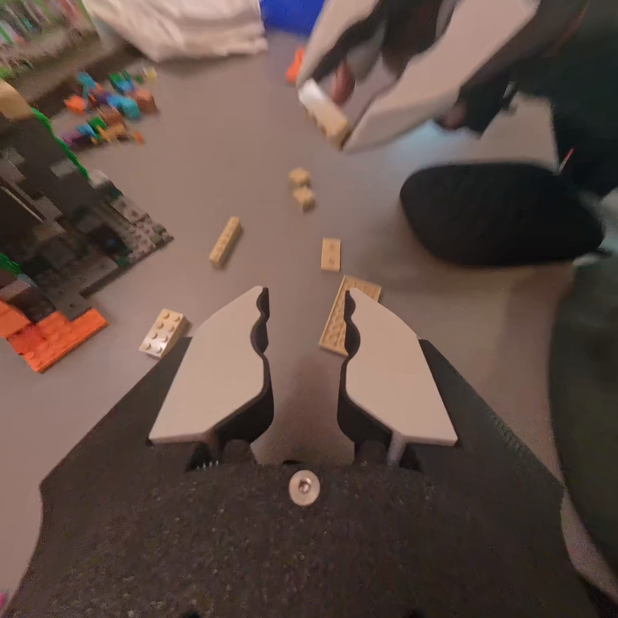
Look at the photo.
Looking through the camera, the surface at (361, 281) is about 22cm away.
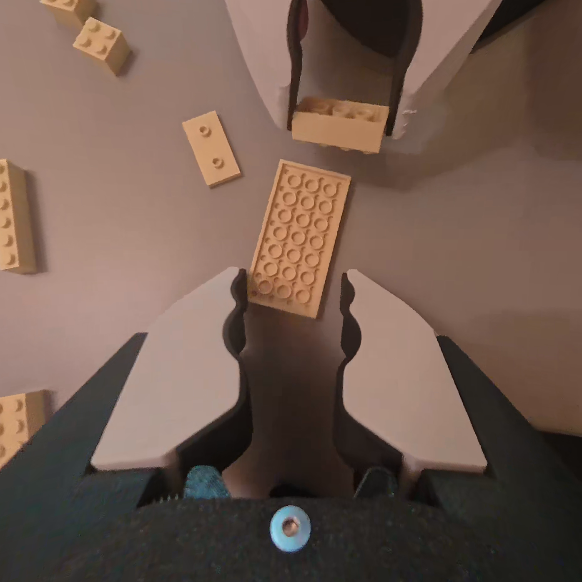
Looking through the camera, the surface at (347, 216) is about 15cm away.
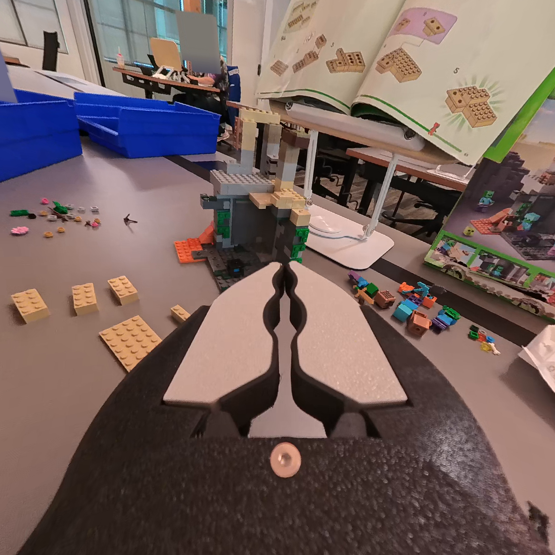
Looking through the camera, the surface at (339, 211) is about 55cm away.
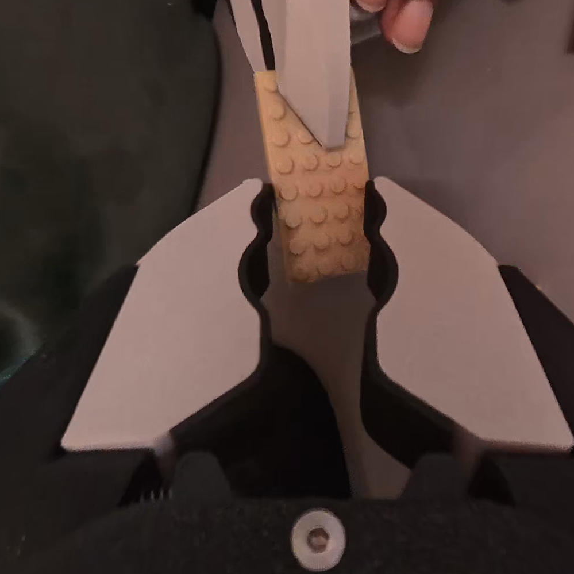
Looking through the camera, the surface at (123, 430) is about 7cm away.
